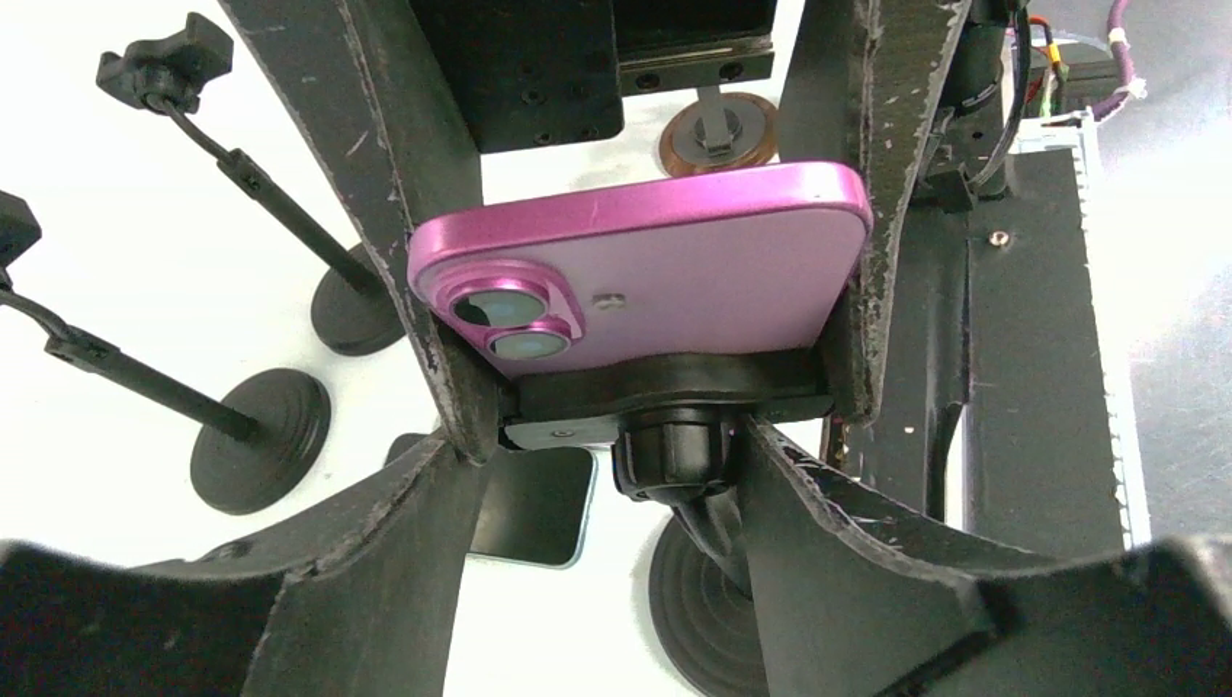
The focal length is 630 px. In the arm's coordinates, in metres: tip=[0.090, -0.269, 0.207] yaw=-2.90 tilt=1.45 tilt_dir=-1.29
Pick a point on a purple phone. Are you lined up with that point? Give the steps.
Purple phone: at (587, 279)
Spot straight below the gripper: (610, 424)
Error right in the picture ≈ 0.016 m (as if seen from straight overhead; perspective puts the point's pixel left of the landing spot)
Error up in the picture ≈ -0.005 m (as if seen from straight overhead; perspective puts the point's pixel above the landing spot)
Picture right, in the arm's axes = (cos(yaw), sin(yaw)) = (cos(-2.90), sin(-2.90)) = (-0.971, -0.239)
Picture up, in the arm's axes = (-sin(yaw), cos(yaw)) = (0.239, -0.971)
Move = error right × picture right + error up × picture up = 0.016 × (-0.971, -0.239) + (-0.005) × (0.239, -0.971) = (-0.017, 0.001) m
Target = tip + move = (0.090, -0.269) + (-0.017, 0.001) = (0.073, -0.268) m
Distance to move = √((-0.017)² + 0.001²) = 0.017 m
Lined up (within 0.02 m)? 0.017 < 0.02, so yes
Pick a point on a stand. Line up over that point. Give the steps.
Stand: at (156, 79)
Spot straight below the gripper: (610, 424)
Error right in the picture ≈ -0.263 m
Error up in the picture ≈ 0.243 m
Picture right, in the arm's axes = (cos(yaw), sin(yaw)) = (cos(-2.90), sin(-2.90)) = (-0.971, -0.239)
Picture up, in the arm's axes = (-sin(yaw), cos(yaw)) = (0.239, -0.971)
Move = error right × picture right + error up × picture up = -0.263 × (-0.971, -0.239) + 0.243 × (0.239, -0.971) = (0.313, -0.173) m
Target = tip + move = (0.090, -0.269) + (0.313, -0.173) = (0.403, -0.442) m
Distance to move = √(0.313² + (-0.173)²) = 0.358 m
Lined up to begin with (within 0.02 m)? 0.358 ≥ 0.02, so no
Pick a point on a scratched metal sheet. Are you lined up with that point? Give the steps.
Scratched metal sheet: at (1165, 144)
Spot straight below the gripper: (610, 424)
Error right in the picture ≈ 0.270 m
Error up in the picture ≈ 0.224 m
Picture right, in the arm's axes = (cos(yaw), sin(yaw)) = (cos(-2.90), sin(-2.90)) = (-0.971, -0.239)
Picture up, in the arm's axes = (-sin(yaw), cos(yaw)) = (0.239, -0.971)
Move = error right × picture right + error up × picture up = 0.270 × (-0.971, -0.239) + 0.224 × (0.239, -0.971) = (-0.209, -0.282) m
Target = tip + move = (0.090, -0.269) + (-0.209, -0.282) = (-0.119, -0.551) m
Distance to move = √((-0.209)² + (-0.282)²) = 0.351 m
Lined up (within 0.02 m)? 0.351 ≥ 0.02, so no
